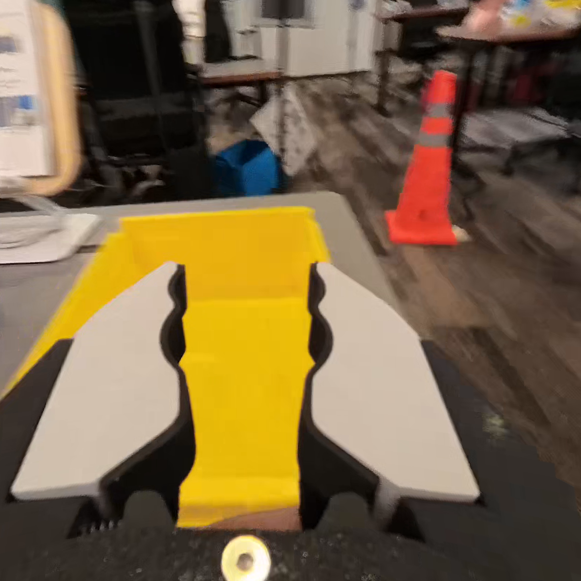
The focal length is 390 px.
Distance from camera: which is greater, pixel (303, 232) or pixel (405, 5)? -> pixel (405, 5)
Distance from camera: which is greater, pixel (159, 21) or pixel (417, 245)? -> pixel (417, 245)
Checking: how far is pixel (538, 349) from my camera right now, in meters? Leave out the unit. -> 1.37
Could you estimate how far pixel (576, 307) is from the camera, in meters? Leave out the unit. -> 1.54
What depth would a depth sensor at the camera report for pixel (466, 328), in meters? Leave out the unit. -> 1.45
